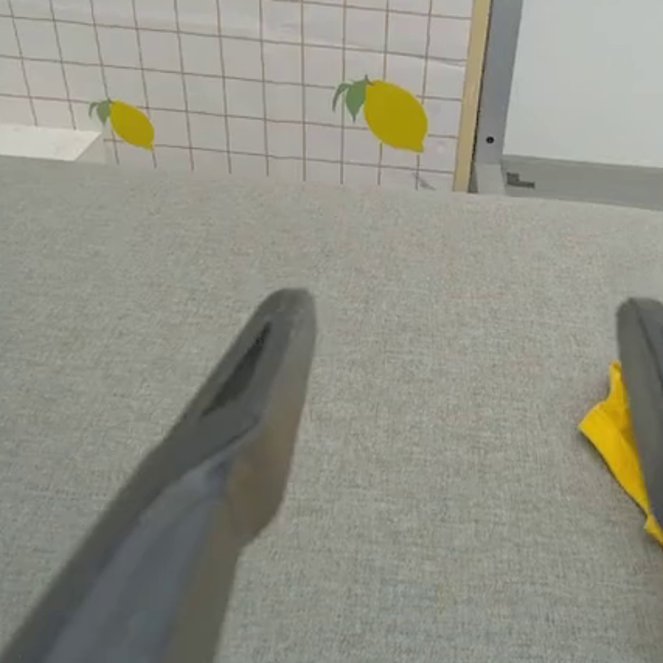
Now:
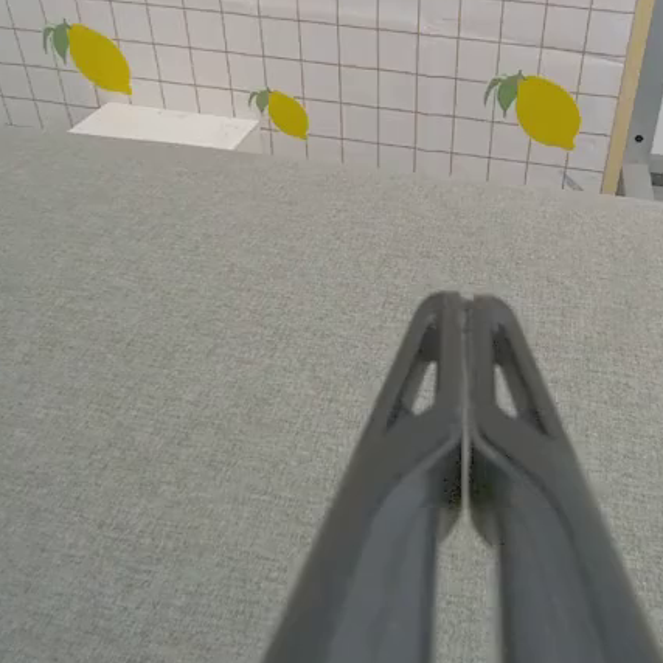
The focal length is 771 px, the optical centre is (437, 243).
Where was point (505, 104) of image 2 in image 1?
[353, 109]
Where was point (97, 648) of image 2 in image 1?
out of view
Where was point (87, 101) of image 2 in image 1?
out of view
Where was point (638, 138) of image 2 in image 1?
[489, 140]
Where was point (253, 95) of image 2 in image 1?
[94, 106]
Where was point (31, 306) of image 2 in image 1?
out of view
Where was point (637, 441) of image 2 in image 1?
[425, 412]
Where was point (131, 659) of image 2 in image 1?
out of view
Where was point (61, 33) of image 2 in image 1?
out of view
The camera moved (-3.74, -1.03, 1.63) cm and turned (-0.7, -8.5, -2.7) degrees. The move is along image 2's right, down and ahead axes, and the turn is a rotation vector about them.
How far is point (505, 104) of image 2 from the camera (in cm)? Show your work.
Match in image 1: (353, 109)
Lens distortion: small
Without the rotation = (353, 109) rotated by (0.7, 8.5, 2.7) degrees = (474, 99)
Parallax in x = 474 - 505 = -31 px
Pixels from centre = 474 - 437 = 37 px
Depth = (focal length × move right - pixels from centre × move ahead) / parallax = (771 × (-3.74) - 37 × 1.63) / (-31) = (-2883.54 - 60.31) / (-31) = -2943.85 / (-31) = 95.0 cm
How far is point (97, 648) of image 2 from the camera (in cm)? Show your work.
Match in image 1: out of view, so can't triangulate
Depth by eye ≈ 21.6 cm
